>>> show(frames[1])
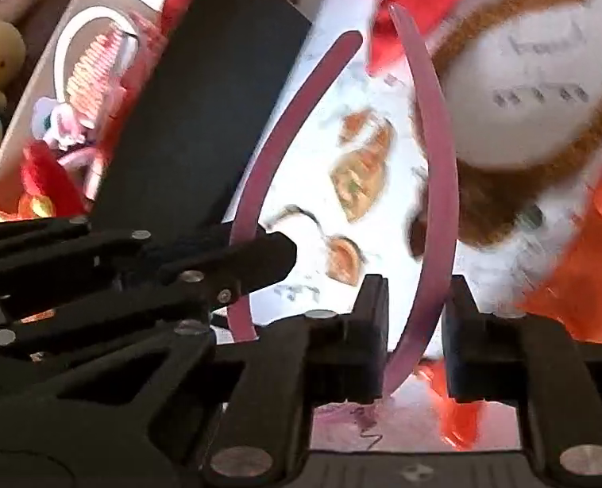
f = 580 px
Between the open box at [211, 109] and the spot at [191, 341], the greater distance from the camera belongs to the open box at [211, 109].
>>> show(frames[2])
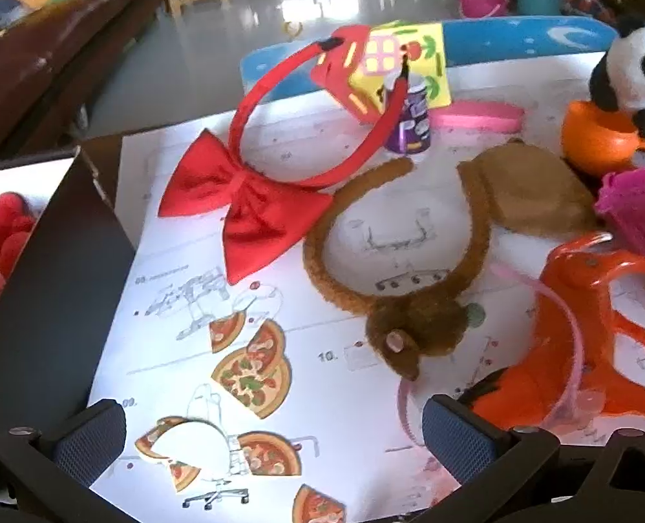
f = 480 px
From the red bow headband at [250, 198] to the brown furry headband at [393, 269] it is 11.4 centimetres.
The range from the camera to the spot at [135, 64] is 196.8 centimetres.
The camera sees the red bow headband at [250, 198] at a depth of 34.7 centimetres.
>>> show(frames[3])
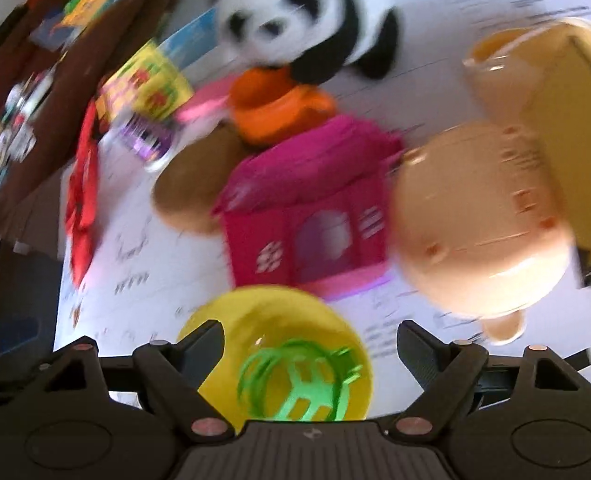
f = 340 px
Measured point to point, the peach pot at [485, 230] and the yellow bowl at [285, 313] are 9.5 centimetres apart.
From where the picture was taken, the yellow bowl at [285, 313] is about 14.7 centimetres away.
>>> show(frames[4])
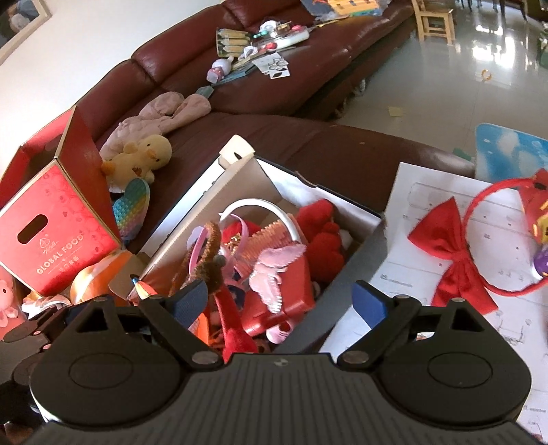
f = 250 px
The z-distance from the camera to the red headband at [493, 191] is 25.2 centimetres.
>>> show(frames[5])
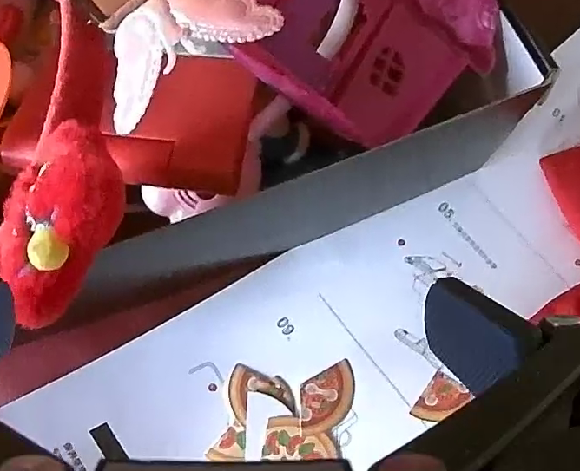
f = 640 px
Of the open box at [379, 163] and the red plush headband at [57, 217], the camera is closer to the red plush headband.
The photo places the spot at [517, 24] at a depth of 25.6 centimetres.
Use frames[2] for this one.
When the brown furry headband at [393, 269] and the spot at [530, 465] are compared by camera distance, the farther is the brown furry headband at [393, 269].
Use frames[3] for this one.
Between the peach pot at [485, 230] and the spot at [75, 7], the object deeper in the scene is the spot at [75, 7].
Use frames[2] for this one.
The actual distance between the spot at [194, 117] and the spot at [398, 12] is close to 114.1 centimetres.
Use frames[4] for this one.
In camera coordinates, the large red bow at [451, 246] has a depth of 27.5 centimetres.
